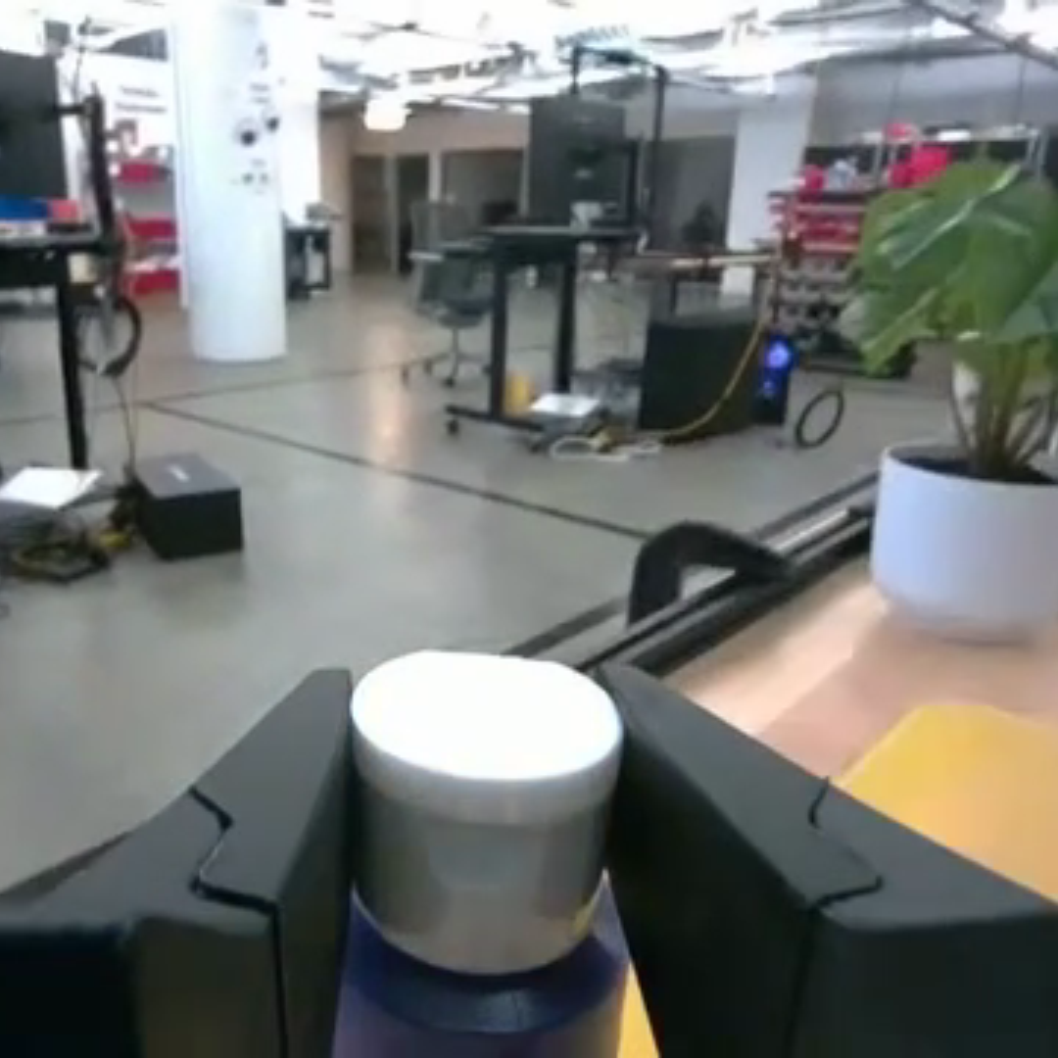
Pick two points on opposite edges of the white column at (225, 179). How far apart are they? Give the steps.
True size: about 51.1 cm
Edges: (178, 182), (275, 177)
Apparent size = sqrt((275 - 178)^2 + (182 - 177)^2) = 97 px
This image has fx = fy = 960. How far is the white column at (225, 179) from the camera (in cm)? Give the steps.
Depth = focal length * true size / apparent size = 960 * 51.1 / 97 = 505.7 cm
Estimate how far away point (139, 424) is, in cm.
425.8
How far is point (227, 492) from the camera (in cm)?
281.2
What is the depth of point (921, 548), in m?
0.46
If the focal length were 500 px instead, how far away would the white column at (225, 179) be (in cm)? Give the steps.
Depth = focal length * true size / apparent size = 500 * 51.1 / 97 = 263.4 cm
